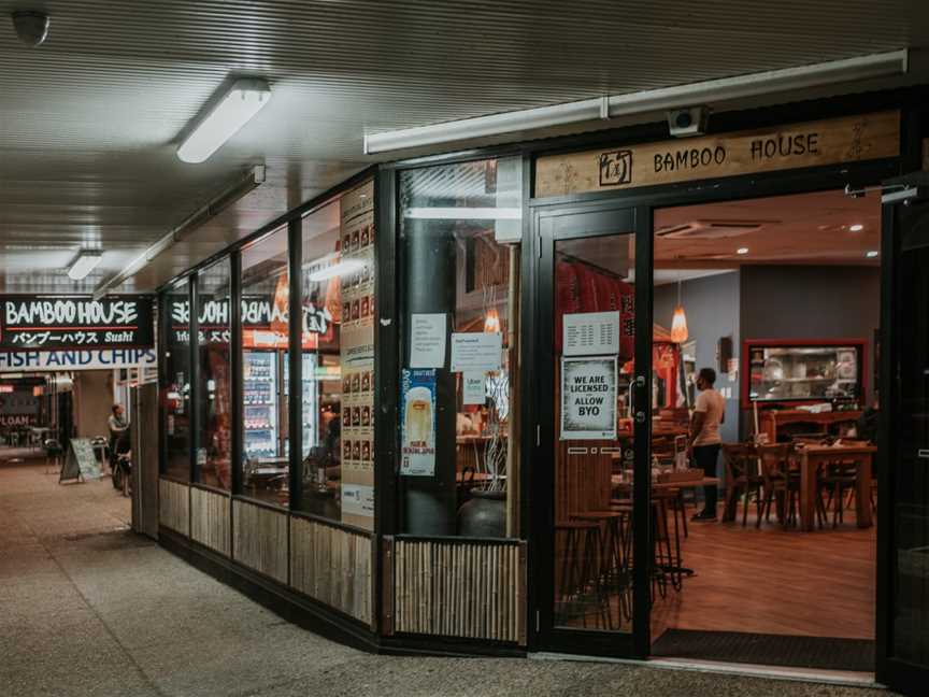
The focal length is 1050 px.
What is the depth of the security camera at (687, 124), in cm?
548.0
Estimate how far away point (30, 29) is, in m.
4.176
